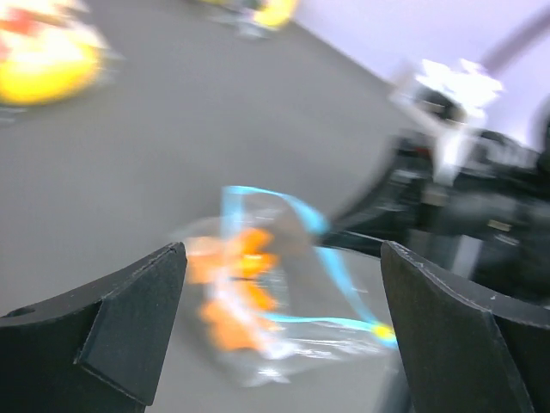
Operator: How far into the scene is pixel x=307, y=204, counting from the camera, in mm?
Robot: 453
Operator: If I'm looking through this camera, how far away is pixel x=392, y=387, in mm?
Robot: 386
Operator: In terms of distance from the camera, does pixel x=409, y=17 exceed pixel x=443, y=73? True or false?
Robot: True.
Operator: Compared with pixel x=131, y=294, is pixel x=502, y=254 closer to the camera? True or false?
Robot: False.
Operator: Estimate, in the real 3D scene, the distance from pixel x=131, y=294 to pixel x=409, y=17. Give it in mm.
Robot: 629
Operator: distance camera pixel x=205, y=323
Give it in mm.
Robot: 360
